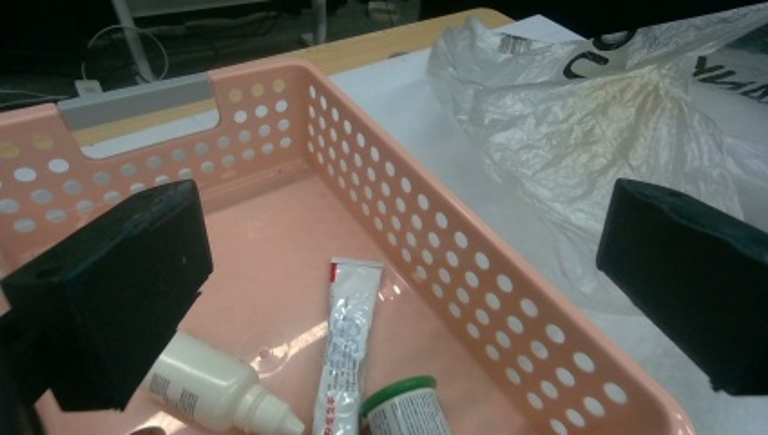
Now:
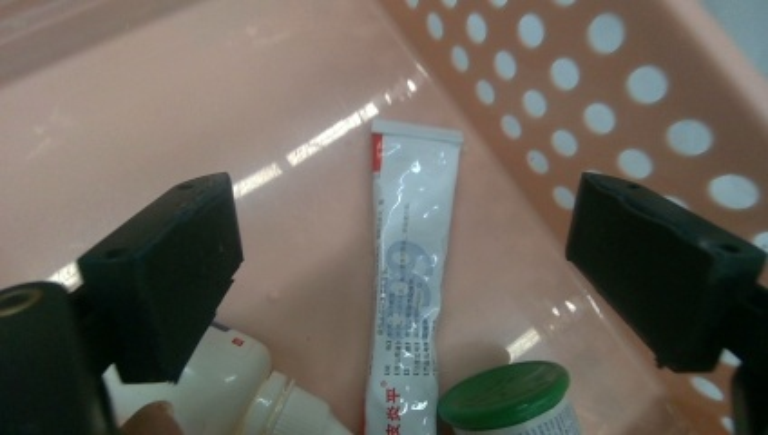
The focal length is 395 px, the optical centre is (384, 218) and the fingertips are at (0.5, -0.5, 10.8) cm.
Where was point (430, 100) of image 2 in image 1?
[367, 248]
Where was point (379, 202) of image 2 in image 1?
[331, 297]
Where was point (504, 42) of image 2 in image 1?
[393, 211]
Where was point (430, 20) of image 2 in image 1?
[363, 206]
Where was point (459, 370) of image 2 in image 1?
[374, 389]
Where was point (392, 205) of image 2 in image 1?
[338, 298]
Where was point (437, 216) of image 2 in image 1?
[365, 302]
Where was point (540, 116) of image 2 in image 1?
[415, 245]
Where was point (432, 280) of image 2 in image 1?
[360, 337]
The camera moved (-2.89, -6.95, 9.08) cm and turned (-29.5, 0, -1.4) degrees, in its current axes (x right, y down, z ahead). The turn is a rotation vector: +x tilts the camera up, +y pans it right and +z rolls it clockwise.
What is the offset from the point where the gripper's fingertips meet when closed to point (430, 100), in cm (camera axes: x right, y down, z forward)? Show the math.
In image 1: (367, 248)
Lens distortion: small
Corrected for the turn = (367, 248) rotated by (29.5, 0, 1.4) degrees = (367, 32)
Parallax in y = 32 - 100 = -68 px
Pixels from centre = 32 - 218 = -186 px
Depth = (focal length × move down - pixels from centre × move ahead) / parallax = (395 × (-6.95) - (-186) × 9.08) / (-68) = (-2745.25 - (-1688.88)) / (-68) = -1056.37 / (-68) = 15.5 cm
Right of the camera = (x - centre x) × depth / focal length = (430 - 384) × 15.5 / 395 = 1.8 cm
Down from the camera = (y - centre y) × depth / focal length = (100 - 218) × 15.5 / 395 = -4.6 cm
Offset = (right, down, depth) - fingertips = (1.8, -4.6, 15.5) - (0.5, -0.5, 10.8) = (1.3, -4.1, 4.7) cm
Would the fingertips close on that exact spot? no
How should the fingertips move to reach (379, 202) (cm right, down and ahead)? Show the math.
In image 1: (331, 297)
Lens distortion: small
Corrected for the turn = (331, 297) rotated by (29.5, 0, 1.4) degrees = (330, 87)
Parallax in y = 87 - 202 = -115 px
Pixels from centre = 87 - 218 = -131 px
Depth = (focal length × move down - pixels from centre × move ahead) / parallax = (395 × (-6.95) - (-131) × 9.08) / (-115) = (-2745.25 - (-1189.48)) / (-115) = -1555.77 / (-115) = 13.5 cm
Right of the camera = (x - centre x) × depth / focal length = (379 - 384) × 13.5 / 395 = -0.2 cm
Down from the camera = (y - centre y) × depth / focal length = (202 - 218) × 13.5 / 395 = -0.5 cm
Offset = (right, down, depth) - fingertips = (-0.2, -0.5, 13.5) - (0.5, -0.5, 10.8) = (-0.7, 0.0, 2.7) cm
Would the fingertips close on that exact spot? no
